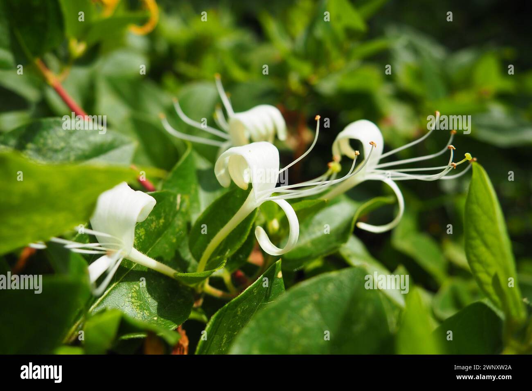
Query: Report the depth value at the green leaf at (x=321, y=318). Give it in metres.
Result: 0.134
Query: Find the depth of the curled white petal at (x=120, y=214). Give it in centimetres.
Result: 14.4
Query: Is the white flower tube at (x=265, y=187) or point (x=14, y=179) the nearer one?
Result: point (x=14, y=179)
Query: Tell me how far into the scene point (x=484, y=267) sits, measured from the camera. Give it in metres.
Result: 0.165
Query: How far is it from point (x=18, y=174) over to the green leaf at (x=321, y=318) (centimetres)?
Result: 6.9
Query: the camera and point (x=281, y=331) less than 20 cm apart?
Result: Yes
